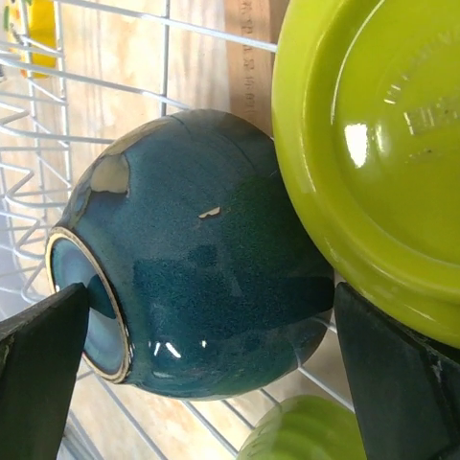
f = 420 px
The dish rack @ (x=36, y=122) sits 36.9 centimetres from the camera.
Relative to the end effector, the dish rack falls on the left.
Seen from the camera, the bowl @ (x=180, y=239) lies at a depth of 12.3 centimetres.
